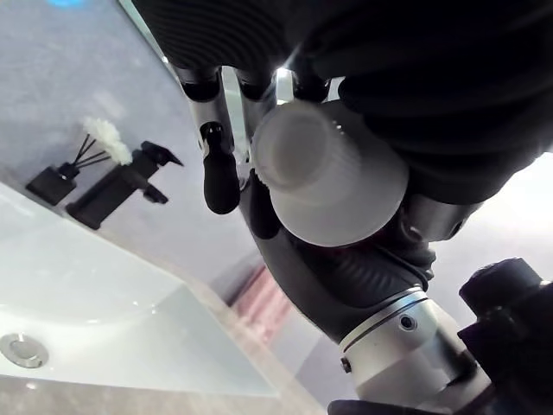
- farthest of the point at (x=101, y=44) and the point at (x=472, y=376): the point at (x=101, y=44)
- 3D dist the point at (x=187, y=77) to the point at (x=59, y=136): 41 centimetres
- depth of the point at (x=279, y=124): 7 centimetres
- camera-to-point at (x=250, y=272) distance: 84 centimetres
- dist the point at (x=250, y=272) to the point at (x=101, y=44): 66 centimetres
- the point at (x=187, y=77) distance from lens: 9 centimetres
- measured depth of the point at (x=59, y=136): 38 centimetres
- depth reading for the point at (x=535, y=377): 6 centimetres
